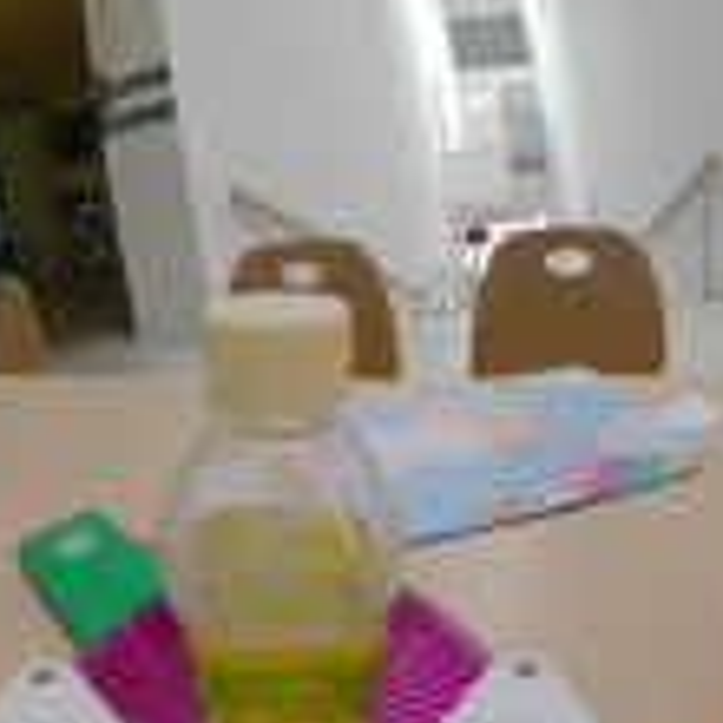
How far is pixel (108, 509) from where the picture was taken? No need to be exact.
0.4 meters
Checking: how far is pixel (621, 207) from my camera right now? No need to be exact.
5.4 meters
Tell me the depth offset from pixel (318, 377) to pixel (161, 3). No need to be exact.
2.8 meters
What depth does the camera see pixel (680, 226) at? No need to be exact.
3.8 meters
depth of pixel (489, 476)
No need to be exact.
0.4 meters
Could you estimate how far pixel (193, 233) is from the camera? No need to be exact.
3.4 meters
